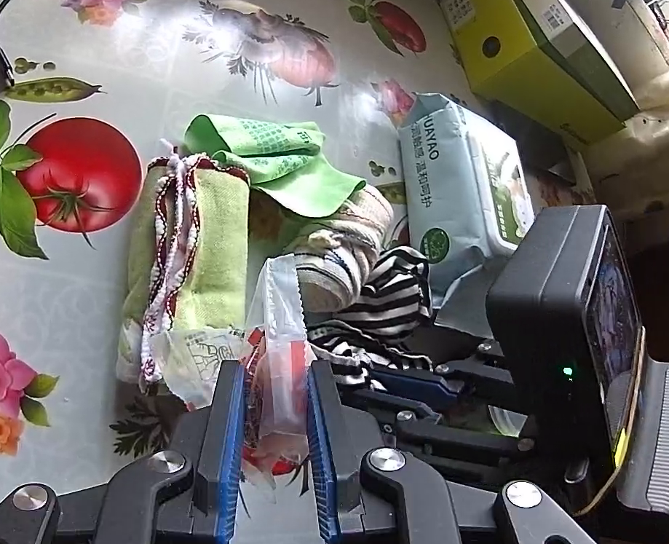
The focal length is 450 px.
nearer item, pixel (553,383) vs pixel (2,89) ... Pixel (553,383).
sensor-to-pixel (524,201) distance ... 31.2 cm.
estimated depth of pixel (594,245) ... 13.0 cm.
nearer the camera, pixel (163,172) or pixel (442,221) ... Pixel (163,172).
